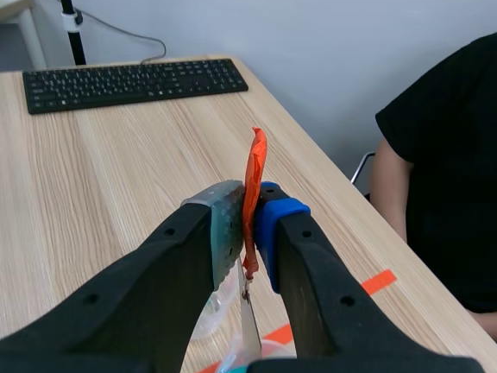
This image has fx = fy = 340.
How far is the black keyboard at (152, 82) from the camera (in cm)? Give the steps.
True size ≈ 41.0 cm
Edge pixels: (25, 93), (240, 75)
Size in pixels = √((240 − 25)² + (93 − 75)²) = 216 px
Depth = focal length × true size / size in pixels = 340 × 41.0 / 216 = 64.5 cm
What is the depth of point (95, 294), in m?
0.065
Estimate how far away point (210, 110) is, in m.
0.685
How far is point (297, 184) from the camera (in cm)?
59.7
